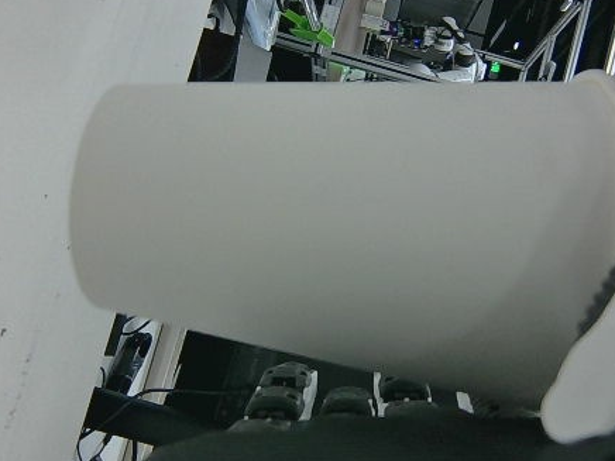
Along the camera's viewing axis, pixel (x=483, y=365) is 11.7 cm out.
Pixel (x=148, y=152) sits 13.2 cm from the camera.
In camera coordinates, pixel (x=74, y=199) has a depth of 13.6 cm.
